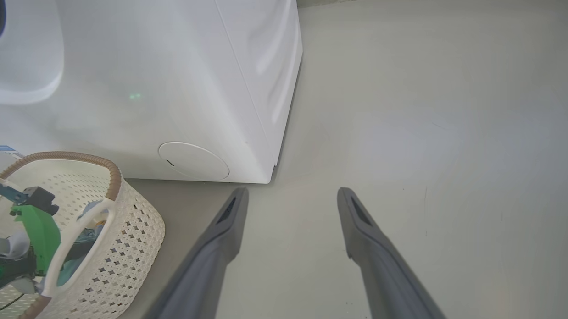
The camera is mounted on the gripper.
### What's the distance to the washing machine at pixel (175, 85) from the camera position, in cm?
Its depth is about 21.7cm.

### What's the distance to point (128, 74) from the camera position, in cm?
Its depth is about 21.3cm.

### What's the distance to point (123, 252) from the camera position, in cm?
Its depth is about 28.4cm.

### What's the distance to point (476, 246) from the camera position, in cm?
Its depth is about 26.5cm.

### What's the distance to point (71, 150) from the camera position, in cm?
Its depth is about 37.5cm.

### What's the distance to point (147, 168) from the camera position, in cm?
Its depth is about 39.0cm.

